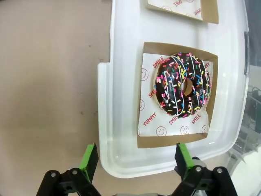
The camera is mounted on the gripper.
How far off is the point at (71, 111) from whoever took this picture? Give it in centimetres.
Roughly 20 cm.
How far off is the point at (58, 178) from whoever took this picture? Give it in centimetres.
Roughly 8 cm.
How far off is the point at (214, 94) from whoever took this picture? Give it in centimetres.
Roughly 21 cm.
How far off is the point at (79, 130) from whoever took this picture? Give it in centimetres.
Roughly 21 cm.
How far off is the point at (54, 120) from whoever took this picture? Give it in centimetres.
Roughly 20 cm.
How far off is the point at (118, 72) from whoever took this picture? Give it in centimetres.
Roughly 20 cm.
